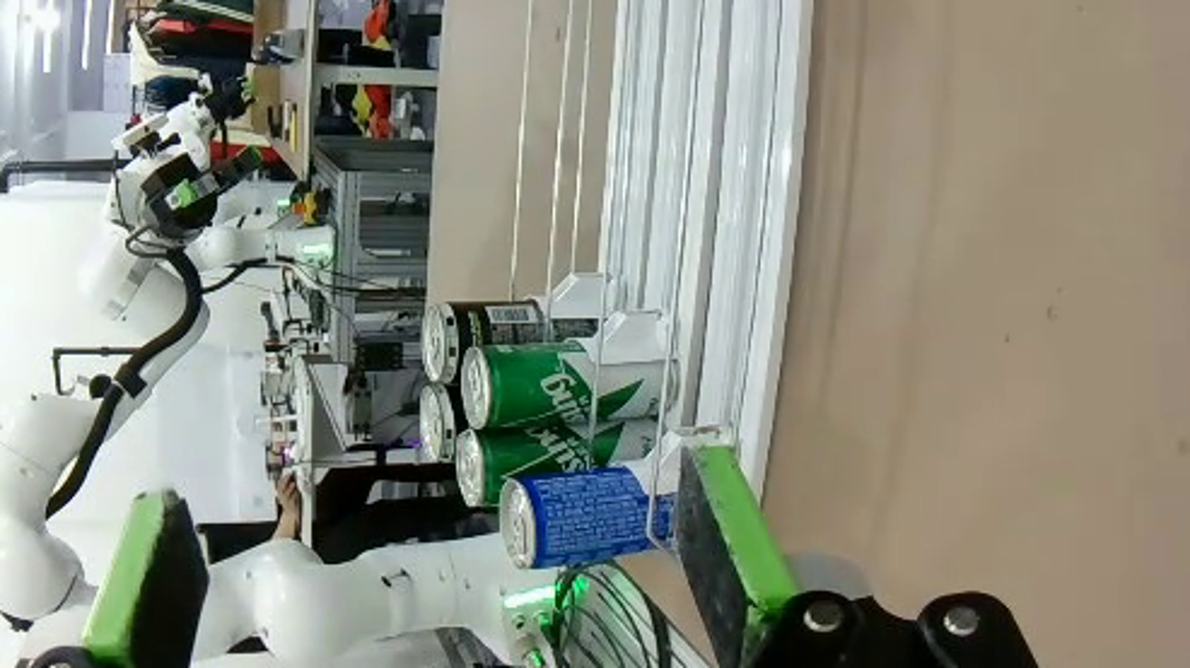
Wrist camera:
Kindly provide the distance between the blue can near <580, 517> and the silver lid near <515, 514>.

It's about 38 millimetres.

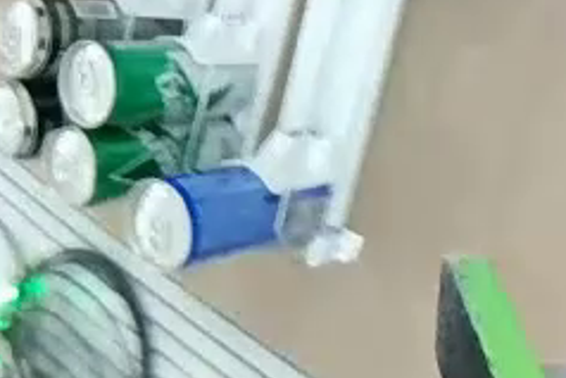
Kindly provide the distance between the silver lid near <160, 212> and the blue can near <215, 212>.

It's about 30 millimetres.

